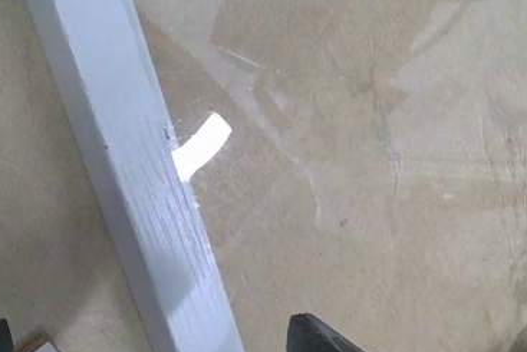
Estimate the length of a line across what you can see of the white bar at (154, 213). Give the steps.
True size: about 2.7 cm
Edges: (109, 228), (194, 200)
Size in the image = sqrt((194 - 109)^2 + (228 - 200)^2) = 89 px
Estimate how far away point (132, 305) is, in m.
0.198
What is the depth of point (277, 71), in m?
0.208
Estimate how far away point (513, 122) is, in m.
0.259
